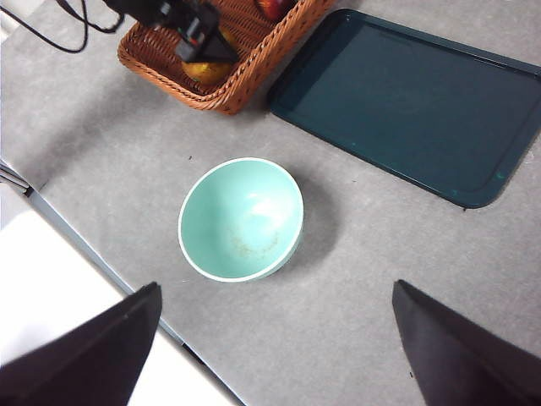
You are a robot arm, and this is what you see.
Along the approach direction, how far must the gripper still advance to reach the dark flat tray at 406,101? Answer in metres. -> About 0.307 m along the axis.
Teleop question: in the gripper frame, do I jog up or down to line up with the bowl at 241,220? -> Go down.
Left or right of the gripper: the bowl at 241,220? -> Pretty sure it's left.
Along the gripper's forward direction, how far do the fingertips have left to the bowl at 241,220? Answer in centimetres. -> Roughly 26.1 cm ahead of the tips.
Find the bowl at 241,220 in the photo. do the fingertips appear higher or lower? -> The fingertips are lower in the photo.
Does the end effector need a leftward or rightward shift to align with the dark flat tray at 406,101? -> I'm going with right.
